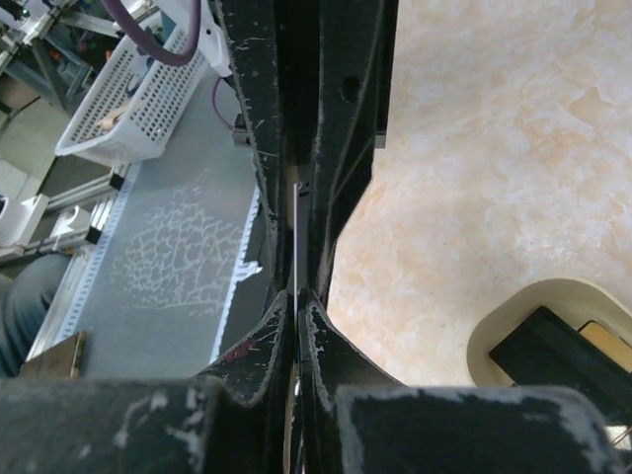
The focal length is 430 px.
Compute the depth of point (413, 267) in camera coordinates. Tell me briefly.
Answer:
Point (413, 267) sits about 15.6 inches away.
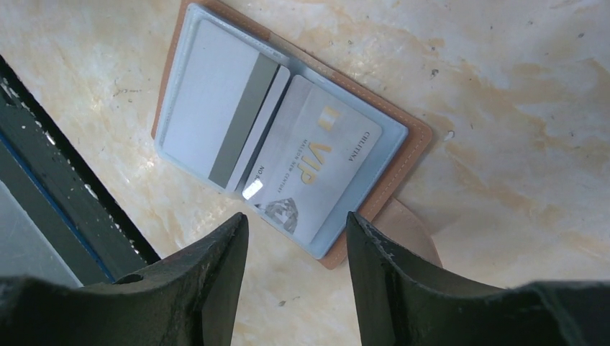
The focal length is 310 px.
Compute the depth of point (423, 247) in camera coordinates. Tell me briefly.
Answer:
Point (423, 247) sits about 6.6 inches away.
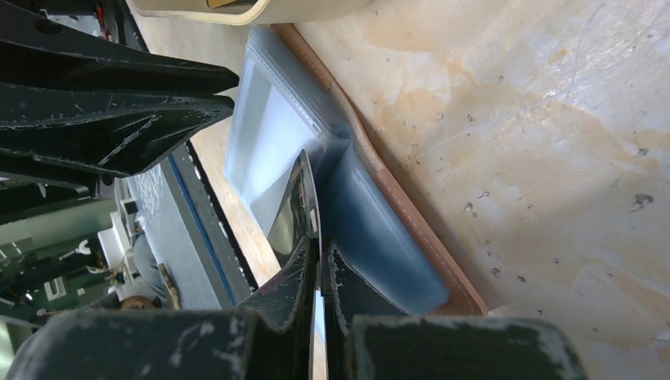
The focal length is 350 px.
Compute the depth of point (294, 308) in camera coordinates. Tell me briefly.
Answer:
Point (294, 308) sits about 3.0 inches away.
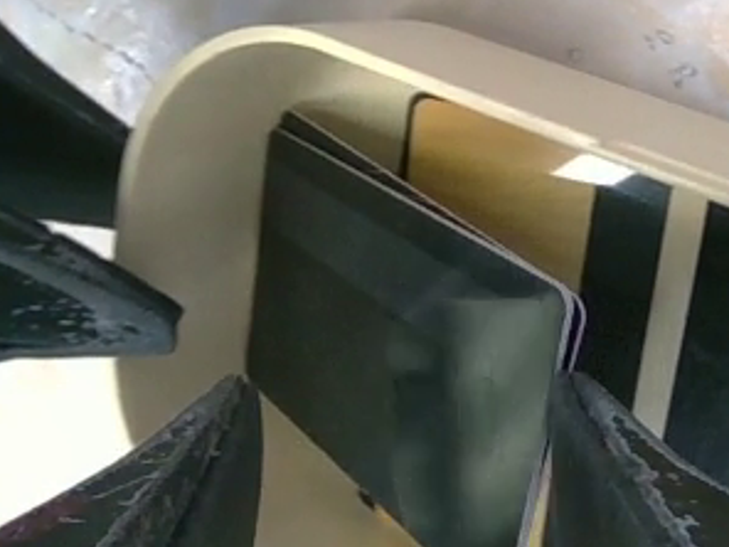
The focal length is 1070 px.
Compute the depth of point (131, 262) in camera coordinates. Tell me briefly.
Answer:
Point (131, 262) sits about 7.5 inches away.
